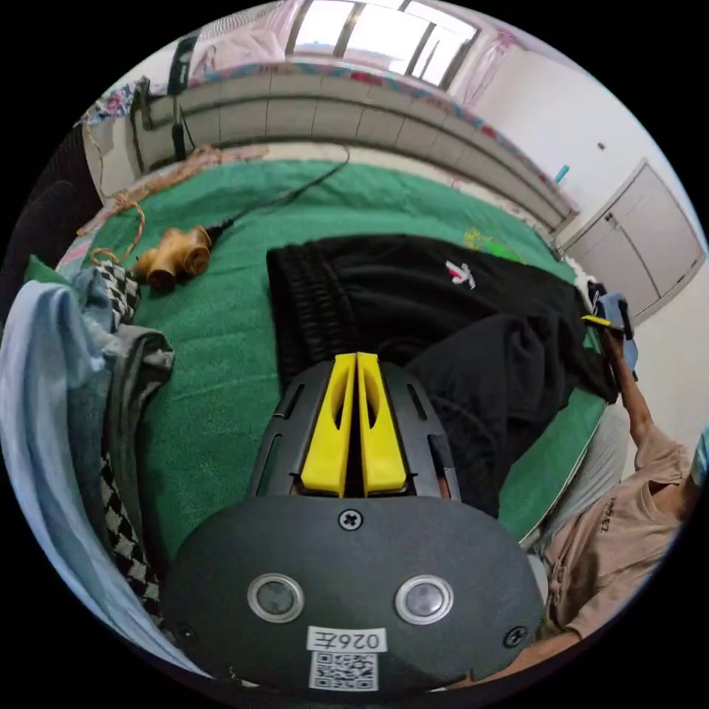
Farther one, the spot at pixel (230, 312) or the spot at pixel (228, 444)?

The spot at pixel (230, 312)

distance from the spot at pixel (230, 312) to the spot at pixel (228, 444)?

14 centimeters

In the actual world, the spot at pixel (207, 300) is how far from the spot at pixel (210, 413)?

13 centimeters

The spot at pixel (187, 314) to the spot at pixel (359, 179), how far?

42 centimeters

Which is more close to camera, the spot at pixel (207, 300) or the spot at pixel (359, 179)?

The spot at pixel (207, 300)

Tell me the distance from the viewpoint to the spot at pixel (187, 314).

19 centimeters

